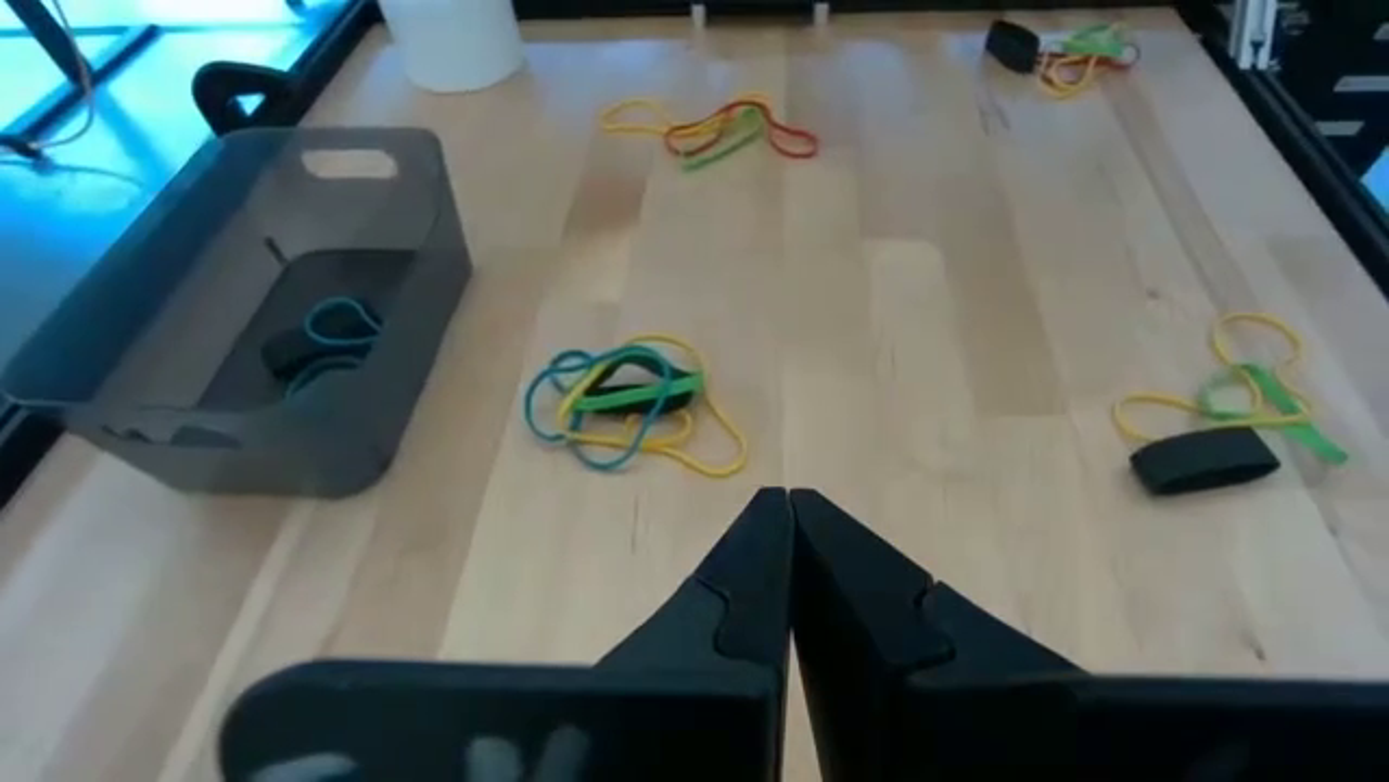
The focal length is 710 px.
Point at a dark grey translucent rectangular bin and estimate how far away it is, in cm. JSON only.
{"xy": [300, 218], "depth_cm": 43.3}
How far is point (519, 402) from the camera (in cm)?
36.9
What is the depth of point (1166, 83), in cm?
52.8
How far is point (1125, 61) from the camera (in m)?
0.54
